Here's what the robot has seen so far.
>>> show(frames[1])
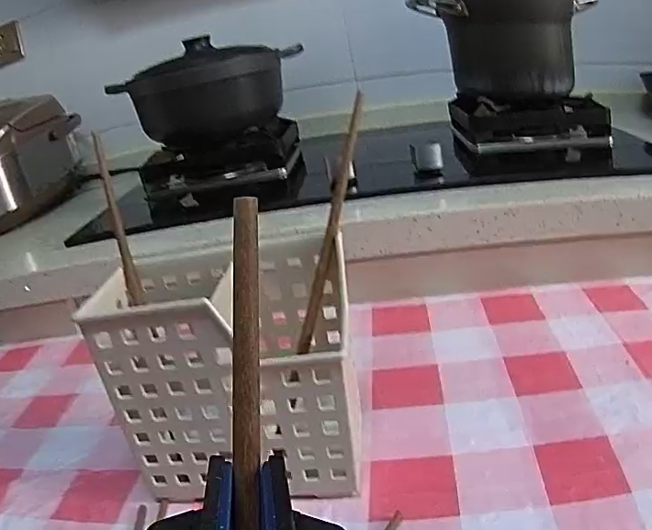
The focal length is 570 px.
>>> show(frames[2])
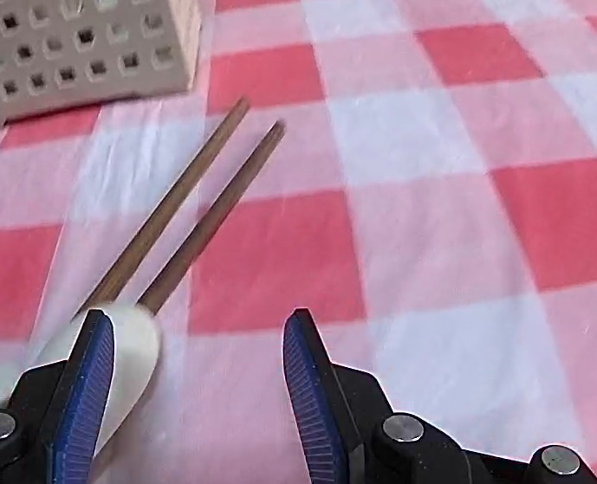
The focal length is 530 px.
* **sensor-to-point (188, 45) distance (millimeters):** 245
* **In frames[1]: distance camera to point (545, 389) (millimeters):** 403
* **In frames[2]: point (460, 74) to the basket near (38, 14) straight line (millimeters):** 201
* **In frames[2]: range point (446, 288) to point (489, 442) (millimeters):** 51
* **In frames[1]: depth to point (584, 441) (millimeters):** 342
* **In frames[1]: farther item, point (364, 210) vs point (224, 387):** point (364, 210)
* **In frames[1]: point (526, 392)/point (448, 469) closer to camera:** point (448, 469)
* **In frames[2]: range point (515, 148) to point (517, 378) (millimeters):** 100
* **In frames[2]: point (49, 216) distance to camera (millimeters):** 202
